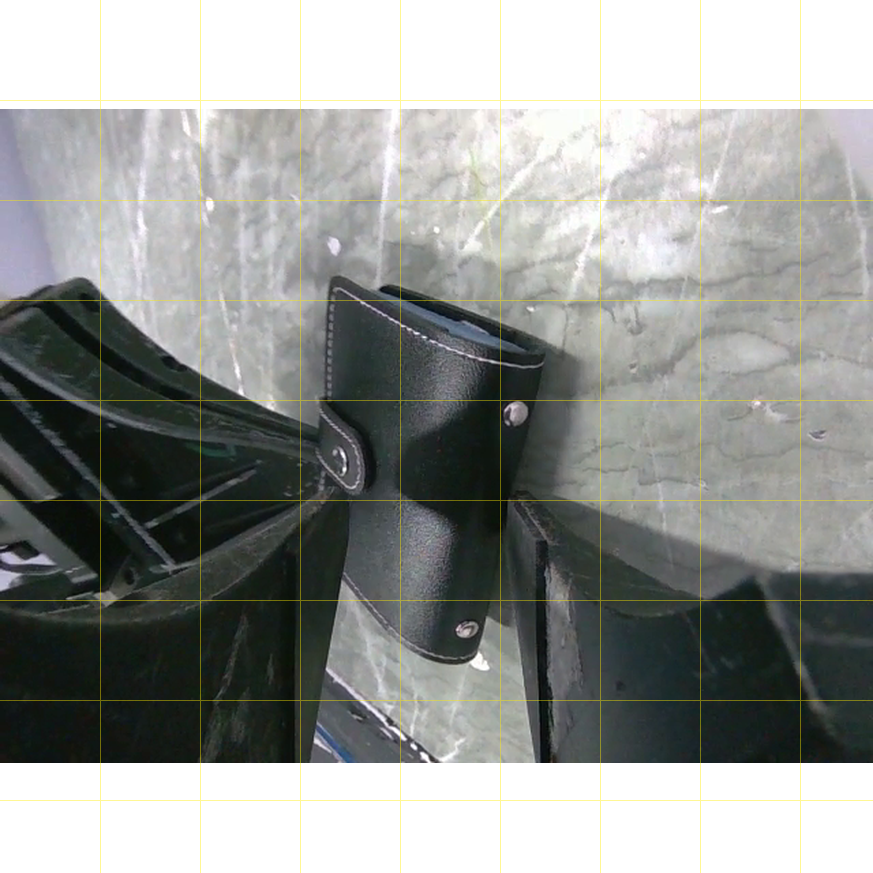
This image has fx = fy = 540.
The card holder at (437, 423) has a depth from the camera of 13.6 centimeters.
